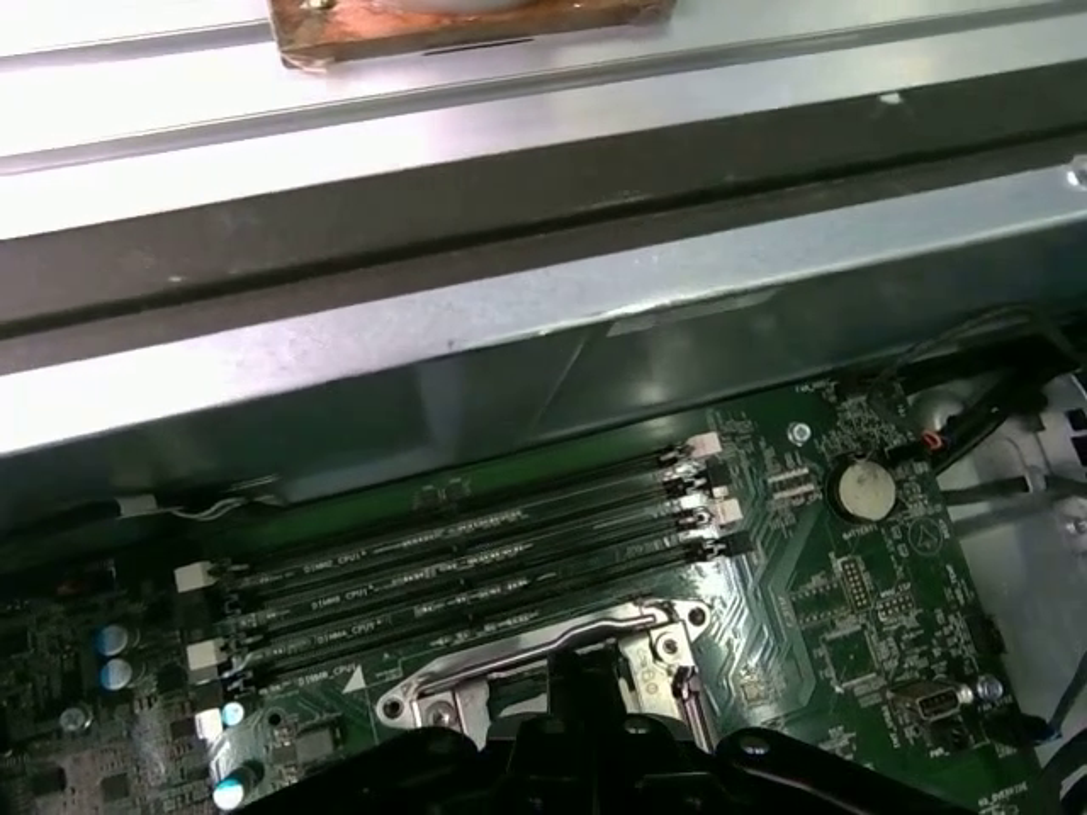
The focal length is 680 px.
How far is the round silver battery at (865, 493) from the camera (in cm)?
21.9
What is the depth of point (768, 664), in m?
0.21
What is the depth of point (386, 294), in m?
0.06
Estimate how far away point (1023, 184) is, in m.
0.07
